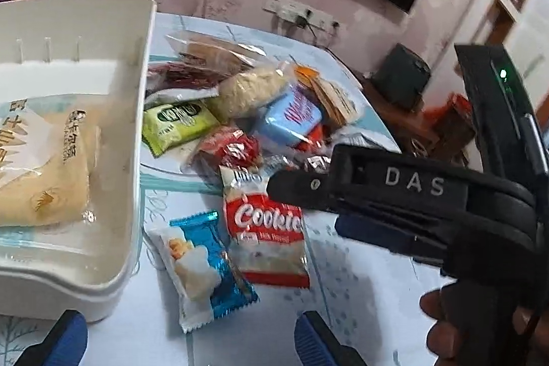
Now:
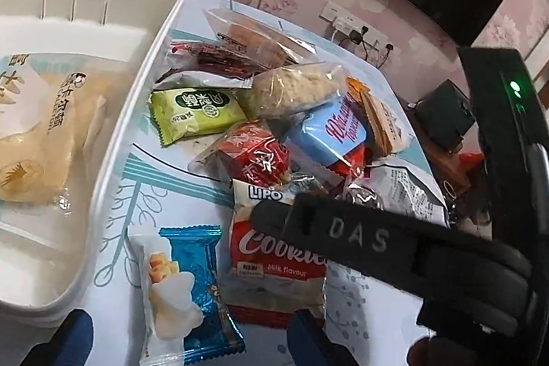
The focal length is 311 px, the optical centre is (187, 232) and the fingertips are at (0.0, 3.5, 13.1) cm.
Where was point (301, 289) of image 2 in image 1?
[288, 251]
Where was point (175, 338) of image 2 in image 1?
[203, 298]
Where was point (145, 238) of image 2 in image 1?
[160, 230]
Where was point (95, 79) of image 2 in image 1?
[91, 113]
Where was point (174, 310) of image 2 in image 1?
[199, 275]
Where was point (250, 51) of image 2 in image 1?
[209, 63]
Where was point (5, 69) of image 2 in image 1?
[7, 115]
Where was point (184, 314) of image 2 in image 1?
[207, 276]
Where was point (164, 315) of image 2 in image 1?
[191, 282]
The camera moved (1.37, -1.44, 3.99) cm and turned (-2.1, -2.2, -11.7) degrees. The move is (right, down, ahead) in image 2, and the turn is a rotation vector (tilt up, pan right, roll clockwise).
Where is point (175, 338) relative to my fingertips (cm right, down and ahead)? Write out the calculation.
In image 1: (203, 298)
Lens distortion: small
Without the rotation = (203, 298) rotated by (2.1, 2.2, 11.7) degrees = (202, 289)
Shift in y = 289 − 338 = -49 px
Pixels from centre = 289 − 232 = 57 px
Depth = (focal length × move down − pixels from centre × move ahead) ÷ shift = (311 × (-1.44) − 57 × 3.99) ÷ (-49) = (-447.84 − 227.43) ÷ (-49) = -675.27 ÷ (-49) = 13.8 cm
Right of the camera ≈ -0.5 cm
Down from the camera ≈ 4.9 cm
From the fingertips = (right, down, depth) − fingertips = (-0.5, 4.9, 13.8) − (0.0, 3.5, 13.1) = (-0.5, 1.4, 0.7) cm
Between the fingers? maybe
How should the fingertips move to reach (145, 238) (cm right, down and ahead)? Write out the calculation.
In image 1: (160, 230)
Lens distortion: small
Without the rotation = (160, 230) rotated by (2.1, 2.2, 11.7) degrees = (174, 214)
Shift in x = 174 − 145 = 29 px
Pixels from centre = 174 − 187 = -13 px
Depth = (focal length × move right − pixels from centre × move ahead) ÷ shift = (311 × 1.37 − (-13) × 3.99) ÷ 29 = (426.07 − (-51.87)) ÷ 29 = 477.94 ÷ 29 = 16.5 cm
Right of the camera = (x − centre x) × depth ÷ focal length = (145 − 187) × 16.5 ÷ 311 = -2.2 cm
Down from the camera = (y − centre y) × depth ÷ focal length = (238 − 232) × 16.5 ÷ 311 = 0.3 cm
From the fingertips = (right, down, depth) − fingertips = (-2.2, 0.3, 16.5) − (0.0, 3.5, 13.1) = (-2.2, -3.2, 3.4) cm
Between the fingers? no
